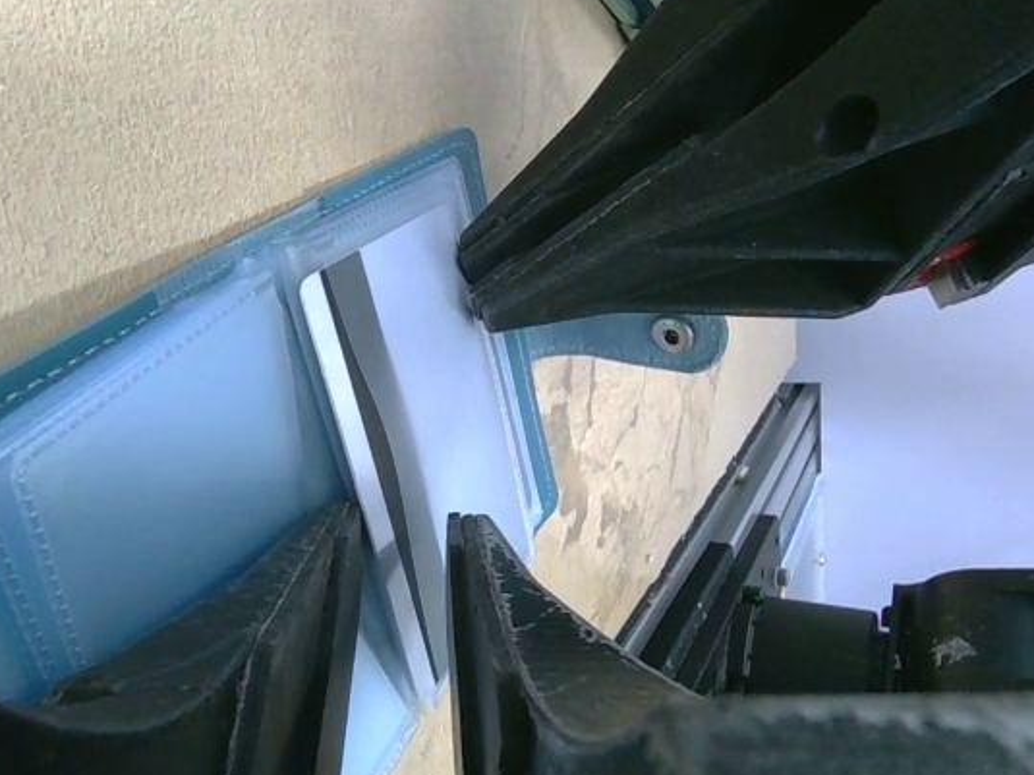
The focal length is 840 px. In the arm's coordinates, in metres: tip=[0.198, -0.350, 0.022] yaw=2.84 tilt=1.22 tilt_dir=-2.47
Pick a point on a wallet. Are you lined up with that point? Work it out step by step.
Wallet: at (296, 383)
Spot straight below the gripper: (362, 523)
Gap right in the image ≈ -0.016 m
Gap up in the image ≈ 0.025 m
Image right, in the arm's axes = (cos(yaw), sin(yaw)) = (cos(2.84), sin(2.84)) = (-0.955, 0.297)
Image up, in the arm's axes = (-sin(yaw), cos(yaw)) = (-0.297, -0.955)
Move = gap right × image right + gap up × image up = -0.016 × (-0.955, 0.297) + 0.025 × (-0.297, -0.955) = (0.008, -0.029) m
Target = tip + move = (0.198, -0.350) + (0.008, -0.029) = (0.206, -0.379) m
Length of the move = √(0.008² + (-0.029)²) = 0.030 m
Lined up (within 0.02 m)? 0.030 ≥ 0.02, so no
